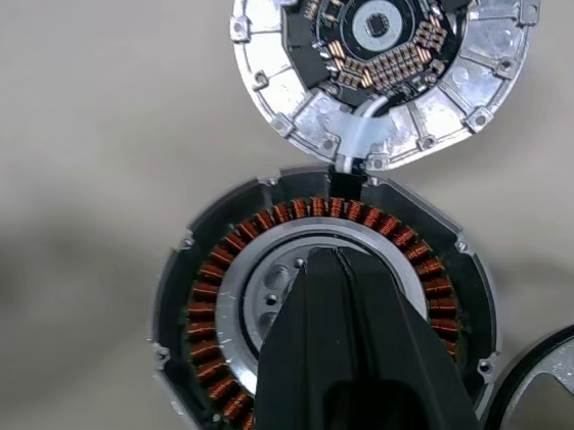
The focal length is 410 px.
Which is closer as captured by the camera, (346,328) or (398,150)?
(346,328)

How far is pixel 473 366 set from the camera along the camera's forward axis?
10.4cm

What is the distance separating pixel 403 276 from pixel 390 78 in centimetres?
6.3

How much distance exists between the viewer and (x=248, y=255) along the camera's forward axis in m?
0.125

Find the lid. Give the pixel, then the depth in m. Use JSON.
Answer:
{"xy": [271, 95], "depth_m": 0.134}

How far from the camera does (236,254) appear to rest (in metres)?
0.128

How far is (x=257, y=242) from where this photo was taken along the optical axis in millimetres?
127

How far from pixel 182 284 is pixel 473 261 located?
0.277ft

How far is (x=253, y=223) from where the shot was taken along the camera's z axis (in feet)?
0.440

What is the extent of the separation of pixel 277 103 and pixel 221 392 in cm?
9.0

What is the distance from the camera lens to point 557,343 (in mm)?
99

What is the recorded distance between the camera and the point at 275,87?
13.4 cm

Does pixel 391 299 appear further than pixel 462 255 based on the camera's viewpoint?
No

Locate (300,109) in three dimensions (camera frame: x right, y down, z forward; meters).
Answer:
(0.004, -0.035, 0.133)

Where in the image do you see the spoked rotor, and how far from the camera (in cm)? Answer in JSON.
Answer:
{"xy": [567, 379], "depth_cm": 9.7}

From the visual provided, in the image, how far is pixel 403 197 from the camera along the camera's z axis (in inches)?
5.04

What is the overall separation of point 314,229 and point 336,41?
0.062 m

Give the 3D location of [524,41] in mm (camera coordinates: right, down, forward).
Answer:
(72, -53, 122)

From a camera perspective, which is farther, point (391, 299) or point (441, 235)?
point (441, 235)
